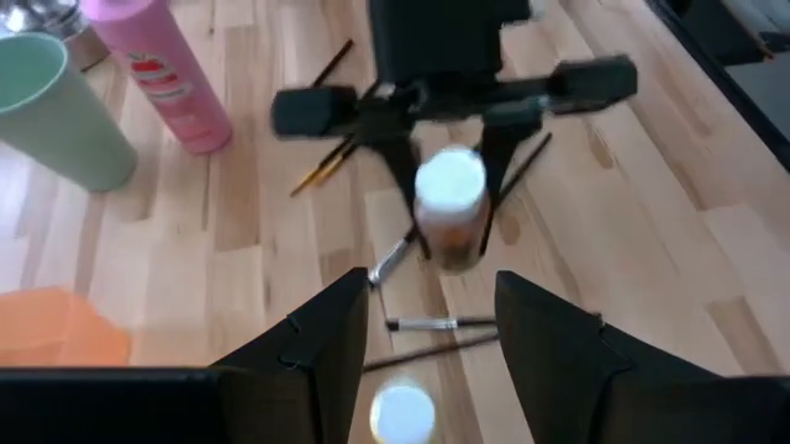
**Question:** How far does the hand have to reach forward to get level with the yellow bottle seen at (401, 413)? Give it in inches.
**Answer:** 1.4

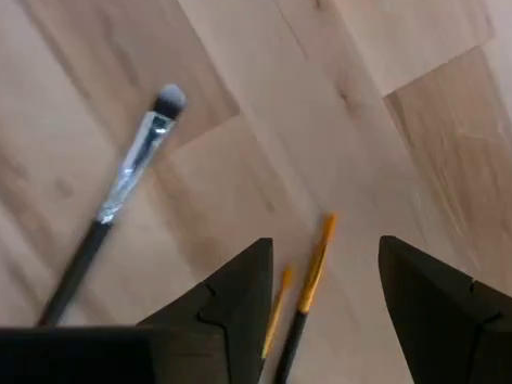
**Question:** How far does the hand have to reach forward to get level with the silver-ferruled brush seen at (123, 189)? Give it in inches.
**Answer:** 0.7

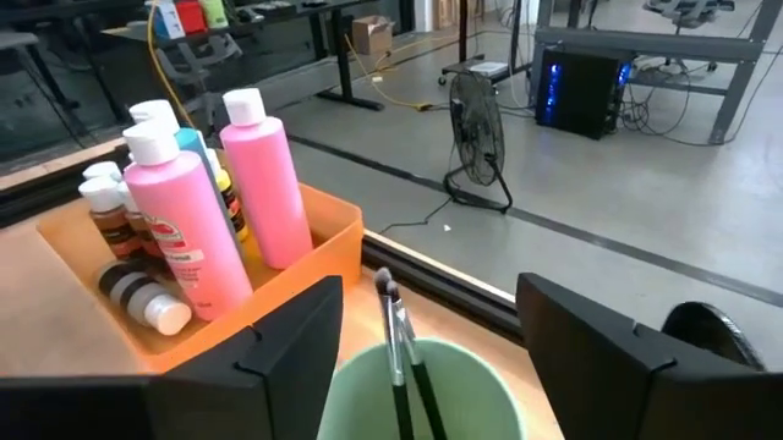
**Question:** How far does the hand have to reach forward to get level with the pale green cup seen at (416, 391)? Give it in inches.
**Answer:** 1.7

